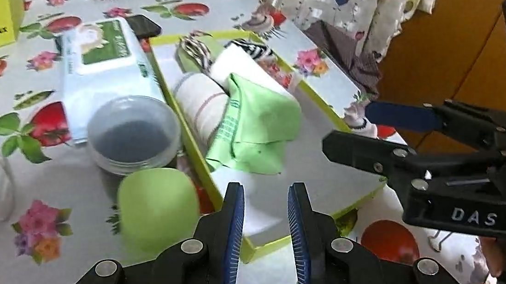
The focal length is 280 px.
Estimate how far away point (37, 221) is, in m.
0.162
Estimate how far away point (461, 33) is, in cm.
74.6
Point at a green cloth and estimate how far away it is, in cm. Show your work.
Location: (261, 121)
Edges: (244, 171), (268, 89)
Size in the image = √((268 - 244)² + (171 - 89)²) = 85 px
Actual size ≈ 8.2 cm
Distance = focal length · actual size / size in the image = 280 · 8.2 / 85 = 27.0 cm
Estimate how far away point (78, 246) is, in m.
0.162
